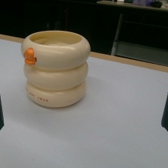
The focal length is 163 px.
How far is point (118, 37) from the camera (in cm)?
159.4
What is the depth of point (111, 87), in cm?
31.9
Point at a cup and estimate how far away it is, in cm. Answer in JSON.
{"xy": [55, 67], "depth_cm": 21.5}
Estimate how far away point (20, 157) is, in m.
0.183
